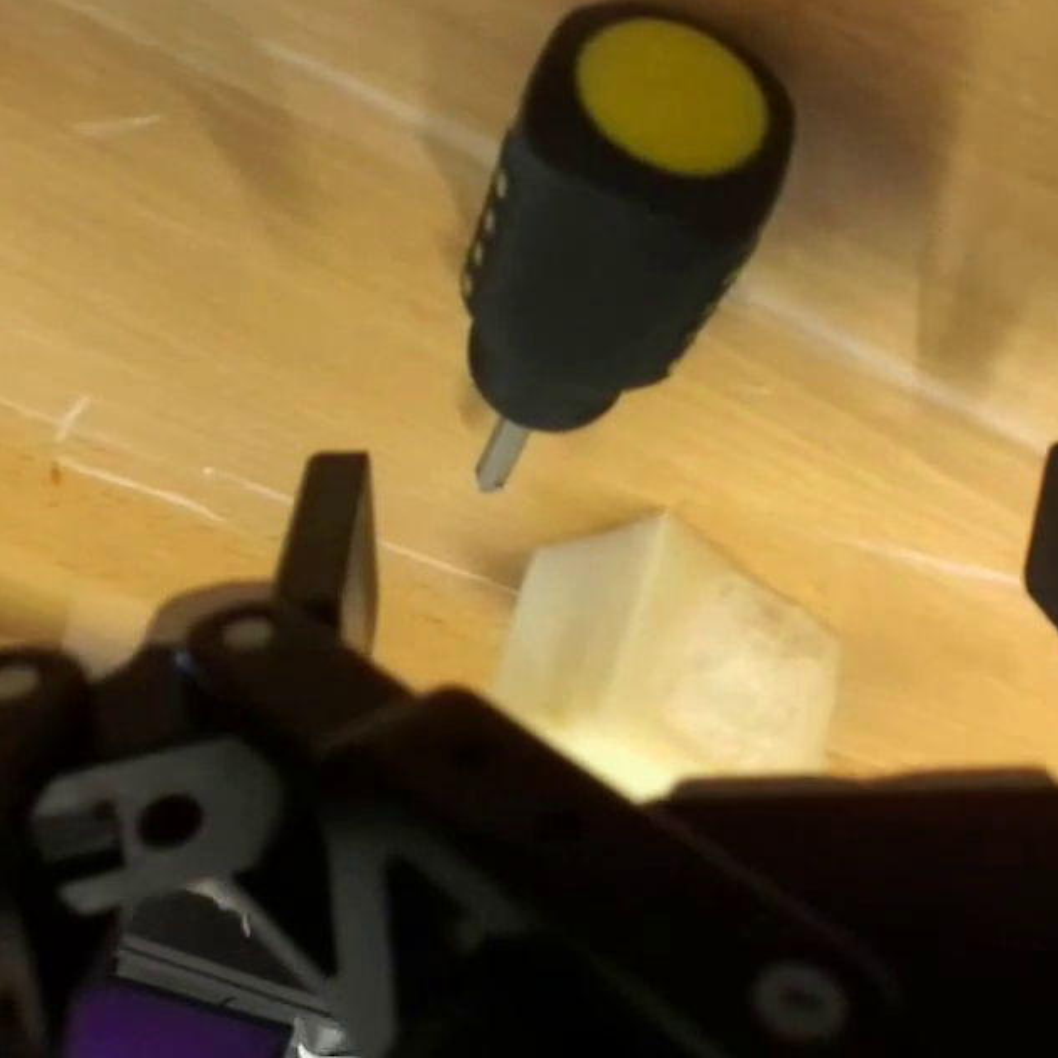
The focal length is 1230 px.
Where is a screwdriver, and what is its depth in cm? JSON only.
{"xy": [620, 219], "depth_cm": 14.0}
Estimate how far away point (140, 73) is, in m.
0.188
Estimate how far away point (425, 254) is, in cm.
20.2
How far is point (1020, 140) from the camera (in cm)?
15.2
